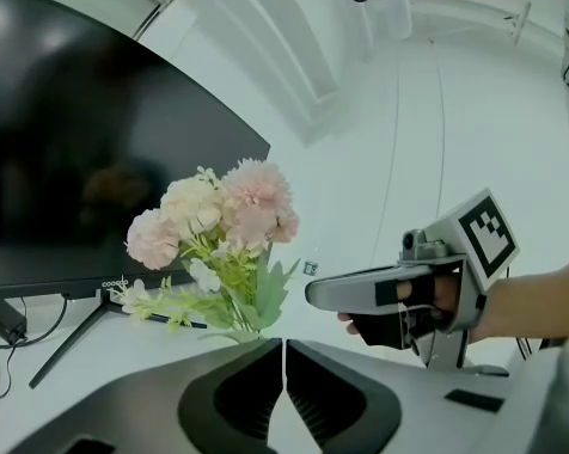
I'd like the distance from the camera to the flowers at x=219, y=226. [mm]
128
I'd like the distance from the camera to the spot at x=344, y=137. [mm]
1094
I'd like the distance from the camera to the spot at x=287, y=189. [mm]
154
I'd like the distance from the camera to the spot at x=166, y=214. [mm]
101
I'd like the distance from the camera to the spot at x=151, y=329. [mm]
264
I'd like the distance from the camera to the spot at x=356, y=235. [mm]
997
